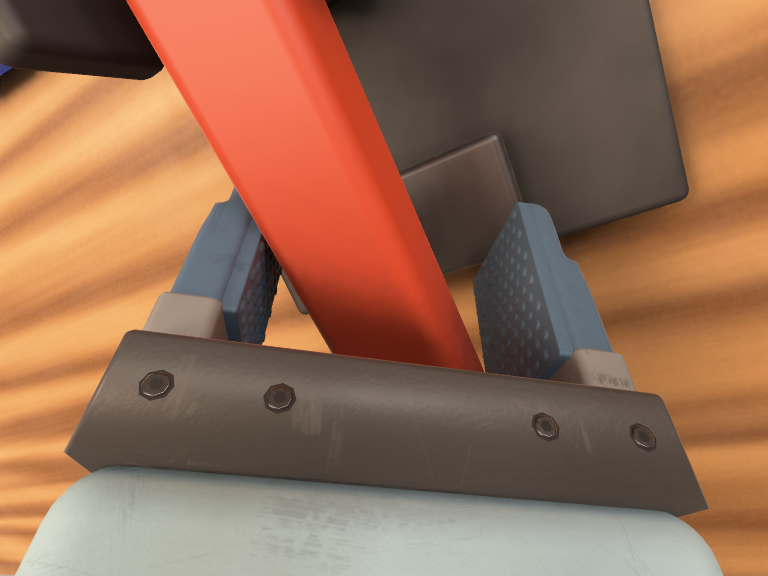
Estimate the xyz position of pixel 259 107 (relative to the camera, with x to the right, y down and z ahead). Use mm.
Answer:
(-23, -33, 75)

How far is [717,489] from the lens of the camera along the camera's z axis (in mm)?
202

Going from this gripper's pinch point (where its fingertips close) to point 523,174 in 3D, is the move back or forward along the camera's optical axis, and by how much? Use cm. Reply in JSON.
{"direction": "forward", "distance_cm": 3.0}

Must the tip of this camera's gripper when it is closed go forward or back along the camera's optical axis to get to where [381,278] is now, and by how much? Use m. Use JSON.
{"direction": "back", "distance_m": 0.045}

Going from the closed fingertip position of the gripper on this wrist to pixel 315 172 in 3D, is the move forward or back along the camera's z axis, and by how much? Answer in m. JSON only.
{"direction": "back", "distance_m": 0.052}

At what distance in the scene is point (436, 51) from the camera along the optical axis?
15.3 centimetres

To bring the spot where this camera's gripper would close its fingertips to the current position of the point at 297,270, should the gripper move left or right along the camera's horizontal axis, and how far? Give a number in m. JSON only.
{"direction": "left", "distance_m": 0.022}

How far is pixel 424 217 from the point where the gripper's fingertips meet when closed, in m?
0.033

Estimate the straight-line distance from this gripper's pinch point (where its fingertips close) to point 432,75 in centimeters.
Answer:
7.0

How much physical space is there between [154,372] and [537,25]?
157 mm

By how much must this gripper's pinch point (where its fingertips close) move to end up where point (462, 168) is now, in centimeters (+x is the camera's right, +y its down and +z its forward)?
(2.6, -2.4, 1.8)

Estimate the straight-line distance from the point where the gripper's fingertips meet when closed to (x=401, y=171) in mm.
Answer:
38

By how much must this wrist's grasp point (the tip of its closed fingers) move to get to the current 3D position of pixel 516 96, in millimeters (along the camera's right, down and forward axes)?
(46, -52, 21)

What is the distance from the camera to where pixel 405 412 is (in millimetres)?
64

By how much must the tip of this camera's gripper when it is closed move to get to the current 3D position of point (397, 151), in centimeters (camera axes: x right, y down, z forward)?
(0.3, -3.8, 4.1)

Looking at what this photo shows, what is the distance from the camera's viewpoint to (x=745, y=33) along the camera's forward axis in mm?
137

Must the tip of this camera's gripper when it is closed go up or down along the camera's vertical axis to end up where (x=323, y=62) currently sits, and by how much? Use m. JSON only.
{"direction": "up", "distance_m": 0.021}

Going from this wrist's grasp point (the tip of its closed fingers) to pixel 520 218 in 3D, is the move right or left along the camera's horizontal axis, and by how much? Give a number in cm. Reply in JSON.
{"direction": "right", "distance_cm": 3.6}

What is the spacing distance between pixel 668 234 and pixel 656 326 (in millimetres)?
42

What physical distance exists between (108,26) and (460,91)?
0.113 metres
